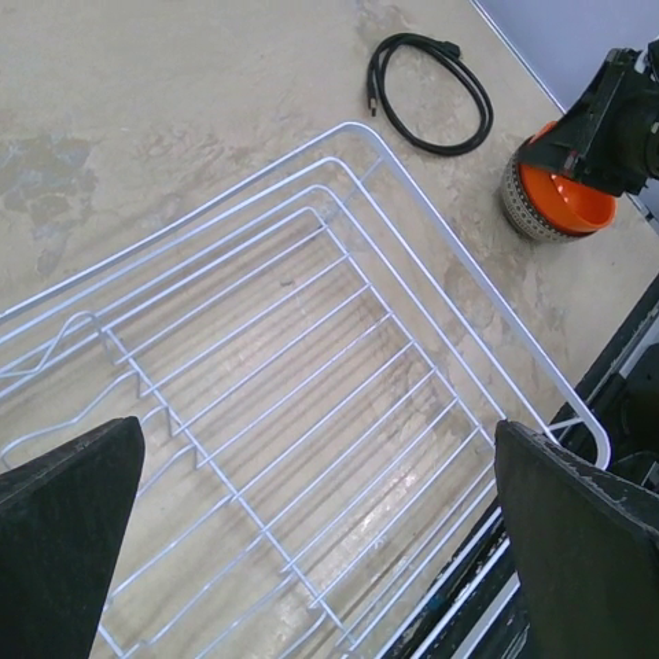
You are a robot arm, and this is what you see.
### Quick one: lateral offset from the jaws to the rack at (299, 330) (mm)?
Left by 30 mm

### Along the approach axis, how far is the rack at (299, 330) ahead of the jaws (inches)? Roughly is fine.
About 10 in

